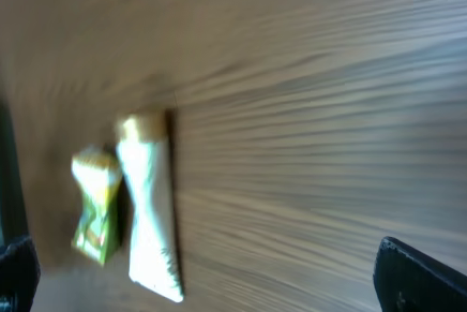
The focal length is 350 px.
- What lateral offset separates the white tube located at (141,129) from the gripper's fingertips? Round it. Use a full sentence.
- The TCP must translate sideways to align with the white tube located at (141,129), by 6 centimeters left.
- How much more forward travel do the fingers need to be level with the white tube located at (141,129)? Round it. Use a full sentence.
- Only counting the approach direction, the white tube located at (141,129) is forward of the fingertip plane by 23 centimeters.
